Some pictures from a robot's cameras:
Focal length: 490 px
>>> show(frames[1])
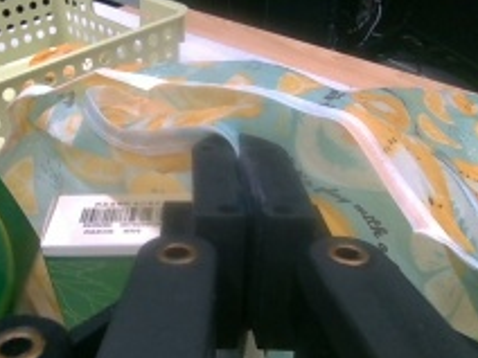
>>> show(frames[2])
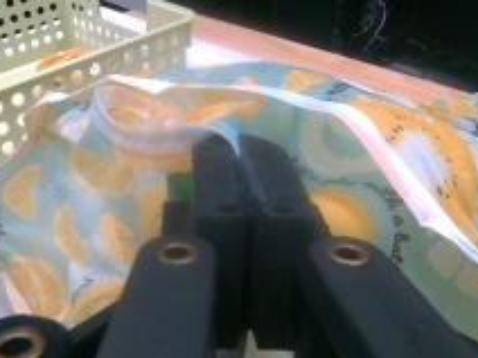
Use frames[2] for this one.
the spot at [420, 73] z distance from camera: 1832 mm
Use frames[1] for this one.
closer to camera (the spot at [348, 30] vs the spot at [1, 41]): The spot at [1, 41]
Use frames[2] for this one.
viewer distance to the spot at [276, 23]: 1474 mm
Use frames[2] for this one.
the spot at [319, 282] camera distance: 71 mm
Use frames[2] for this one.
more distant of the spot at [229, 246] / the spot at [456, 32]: The spot at [456, 32]
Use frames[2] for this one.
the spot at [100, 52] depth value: 332 mm
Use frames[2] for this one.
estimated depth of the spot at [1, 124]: 308 mm
